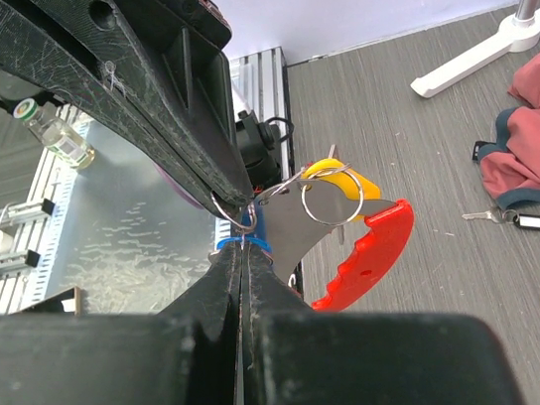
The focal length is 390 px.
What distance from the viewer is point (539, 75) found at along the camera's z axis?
52.3 centimetres

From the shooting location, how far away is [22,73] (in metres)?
0.130

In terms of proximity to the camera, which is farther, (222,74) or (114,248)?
(114,248)

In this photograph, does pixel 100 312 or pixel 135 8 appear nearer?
pixel 135 8

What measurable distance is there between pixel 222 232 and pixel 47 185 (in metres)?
0.466

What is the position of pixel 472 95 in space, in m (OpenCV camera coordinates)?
(0.312, -0.164, 0.614)

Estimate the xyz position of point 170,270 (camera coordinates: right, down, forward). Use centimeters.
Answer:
(-16.2, 11.0, 62.2)

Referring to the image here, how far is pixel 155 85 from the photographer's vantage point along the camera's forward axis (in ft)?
0.428

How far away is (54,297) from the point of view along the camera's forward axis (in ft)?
2.141

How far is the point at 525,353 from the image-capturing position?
43.6cm

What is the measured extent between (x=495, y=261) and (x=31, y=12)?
0.529 metres

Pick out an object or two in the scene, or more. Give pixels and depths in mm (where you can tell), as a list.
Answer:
- keyring (238, 214)
- black tag (516, 220): 502 mm
- red grip (369, 256): 200 mm

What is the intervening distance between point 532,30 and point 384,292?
1.506 ft

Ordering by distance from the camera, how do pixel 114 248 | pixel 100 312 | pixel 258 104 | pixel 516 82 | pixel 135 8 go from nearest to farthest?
1. pixel 135 8
2. pixel 516 82
3. pixel 100 312
4. pixel 114 248
5. pixel 258 104

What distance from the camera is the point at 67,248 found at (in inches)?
28.06

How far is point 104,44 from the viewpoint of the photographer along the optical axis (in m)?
0.127

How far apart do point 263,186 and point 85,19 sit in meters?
0.508

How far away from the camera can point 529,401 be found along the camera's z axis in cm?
41.5
